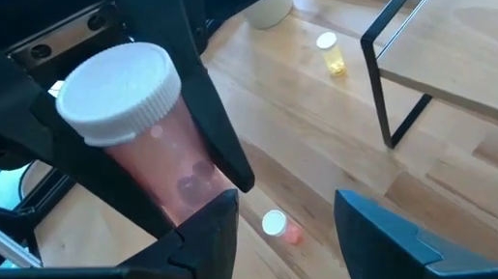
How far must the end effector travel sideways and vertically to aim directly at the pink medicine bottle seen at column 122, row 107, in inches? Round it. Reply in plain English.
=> The horizontal and vertical correction to target the pink medicine bottle seen at column 122, row 107 is 2 inches left and 1 inch up.
